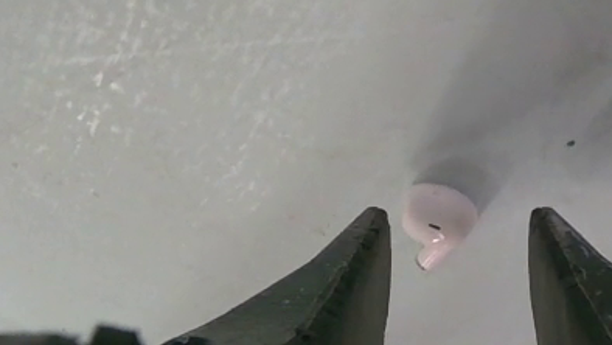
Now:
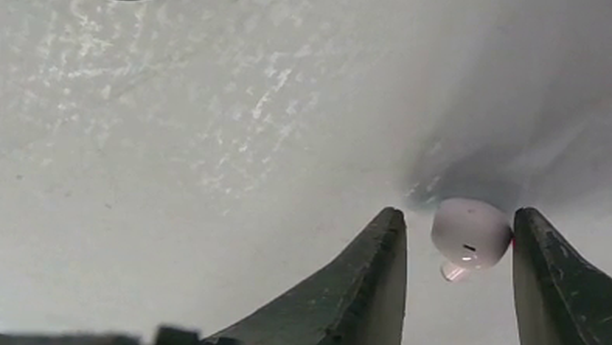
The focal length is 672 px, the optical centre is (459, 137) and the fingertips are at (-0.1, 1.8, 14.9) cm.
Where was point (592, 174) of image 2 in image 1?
[542, 161]
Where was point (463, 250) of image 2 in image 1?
[430, 231]
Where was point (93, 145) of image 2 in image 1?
[85, 131]
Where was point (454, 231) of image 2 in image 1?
[420, 212]
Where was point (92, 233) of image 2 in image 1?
[80, 223]
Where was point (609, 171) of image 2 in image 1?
[557, 158]
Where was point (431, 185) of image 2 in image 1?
[396, 171]
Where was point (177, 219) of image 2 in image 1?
[160, 208]
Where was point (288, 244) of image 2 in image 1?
[263, 234]
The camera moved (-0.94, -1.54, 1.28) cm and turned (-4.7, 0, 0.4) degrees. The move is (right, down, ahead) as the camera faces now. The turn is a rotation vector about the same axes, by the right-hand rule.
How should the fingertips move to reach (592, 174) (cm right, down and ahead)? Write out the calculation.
In image 1: (542, 161)
Lens distortion: small
With the camera's turn undone = (542, 161) rotated by (4.7, 0, -0.4) degrees = (542, 105)
Parallax in y = 105 - 174 = -69 px
Pixels from centre = 105 - 137 = -32 px
Depth = (focal length * move down - pixels from centre * move ahead) / parallax = (672 * (-1.54) - (-32) * 1.28) / (-69) = (-1034.88 - (-40.96)) / (-69) = -993.92 / (-69) = 14.4 cm
Right of the camera = (x - centre x) * depth / focal length = (592 - 459) * 14.4 / 672 = 2.9 cm
Down from the camera = (y - centre y) * depth / focal length = (174 - 137) * 14.4 / 672 = 0.8 cm
Offset = (right, down, depth) - fingertips = (2.9, 0.8, 14.4) - (-0.1, 1.8, 14.9) = (3.0, -1.0, -0.5) cm
Between the fingers? maybe
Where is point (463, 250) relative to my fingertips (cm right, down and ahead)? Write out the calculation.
In image 1: (430, 231)
Lens distortion: small
With the camera's turn undone = (430, 231) rotated by (4.7, 0, -0.4) degrees = (431, 176)
Parallax in y = 176 - 250 = -74 px
Pixels from centre = 176 - 137 = 39 px
Depth = (focal length * move down - pixels from centre * move ahead) / parallax = (672 * (-1.54) - 39 * 1.28) / (-74) = (-1034.88 - 49.92) / (-74) = -1084.8 / (-74) = 14.7 cm
Right of the camera = (x - centre x) * depth / focal length = (463 - 459) * 14.7 / 672 = 0.1 cm
Down from the camera = (y - centre y) * depth / focal length = (250 - 137) * 14.7 / 672 = 2.5 cm
Offset = (right, down, depth) - fingertips = (0.1, 2.5, 14.7) - (-0.1, 1.8, 14.9) = (0.2, 0.7, -0.2) cm
Between the fingers? yes
